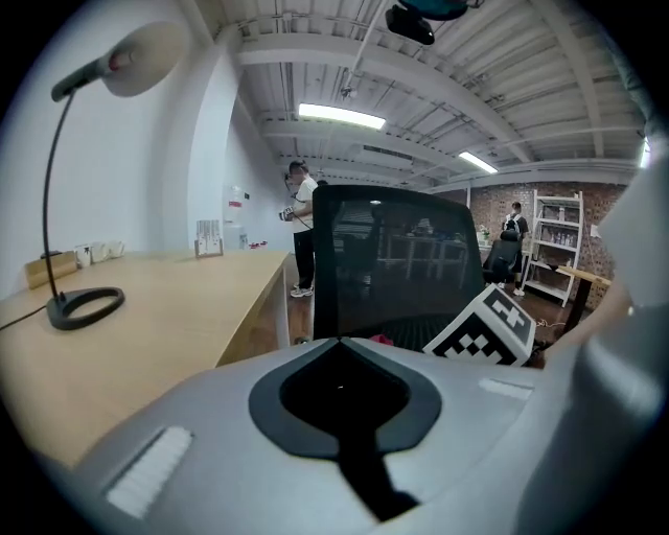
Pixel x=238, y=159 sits 1859 millimeters from the camera.
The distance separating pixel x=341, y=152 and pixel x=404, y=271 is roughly 4301 millimeters.
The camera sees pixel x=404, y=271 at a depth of 345 millimeters.
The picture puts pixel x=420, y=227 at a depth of 371 millimeters.
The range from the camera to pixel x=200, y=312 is 171 millimeters.
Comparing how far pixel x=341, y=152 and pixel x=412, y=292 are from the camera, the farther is pixel x=341, y=152.
